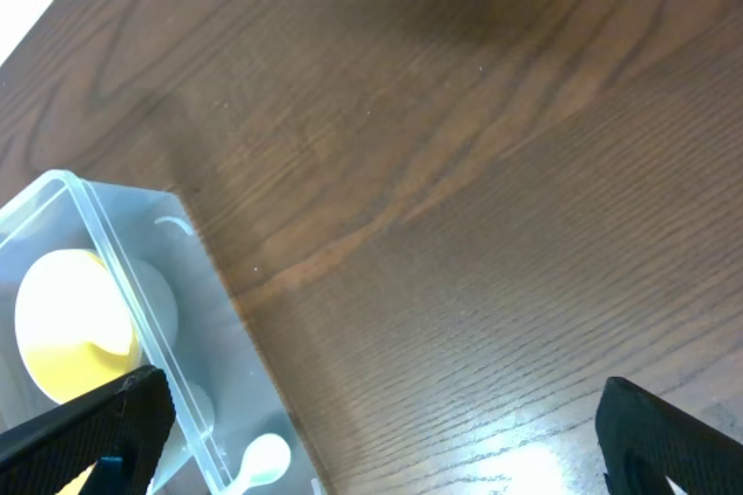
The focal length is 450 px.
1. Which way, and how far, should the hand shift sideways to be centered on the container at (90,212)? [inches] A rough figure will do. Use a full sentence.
The left/right displacement of the container at (90,212) relative to the tool tip is 7 in left.
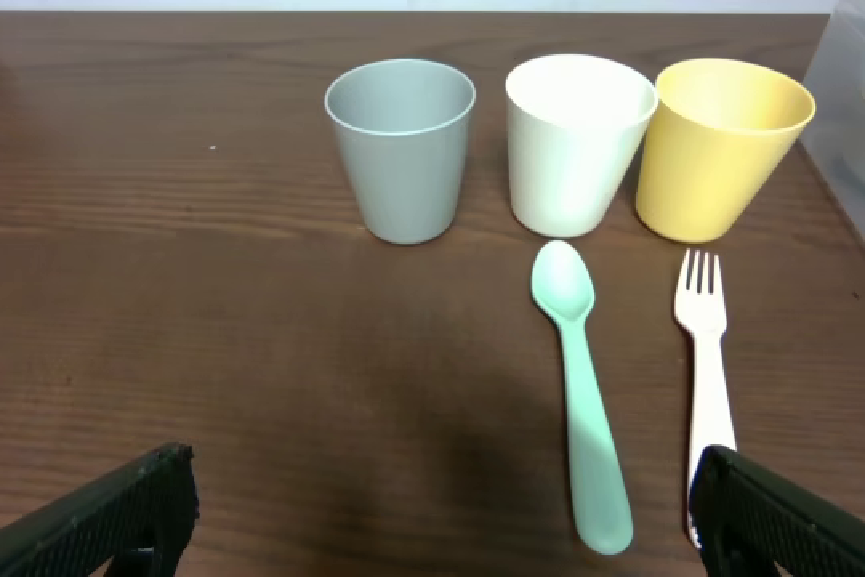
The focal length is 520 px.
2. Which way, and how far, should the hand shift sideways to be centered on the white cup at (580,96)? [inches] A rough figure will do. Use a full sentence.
The left/right displacement of the white cup at (580,96) relative to the tool tip is 3 in right.
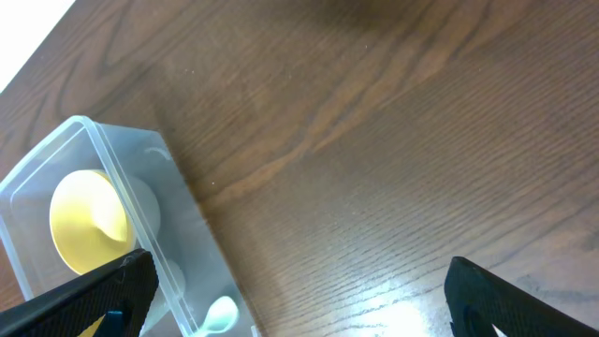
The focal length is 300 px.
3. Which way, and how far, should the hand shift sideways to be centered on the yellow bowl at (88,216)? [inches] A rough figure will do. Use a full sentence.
The left/right displacement of the yellow bowl at (88,216) relative to the tool tip is 9 in left.
